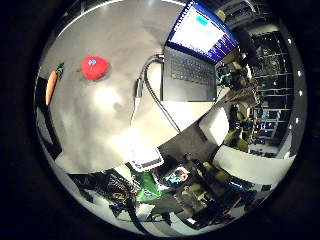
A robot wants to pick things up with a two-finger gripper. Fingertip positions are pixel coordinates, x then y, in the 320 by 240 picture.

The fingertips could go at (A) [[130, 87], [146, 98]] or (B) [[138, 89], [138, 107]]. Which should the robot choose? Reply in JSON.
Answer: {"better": "A", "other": "too_narrow"}

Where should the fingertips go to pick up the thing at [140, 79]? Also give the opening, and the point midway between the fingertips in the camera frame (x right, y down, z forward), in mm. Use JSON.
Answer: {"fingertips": [[131, 98], [144, 100]], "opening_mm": 44, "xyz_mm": [-110, -2, 248]}

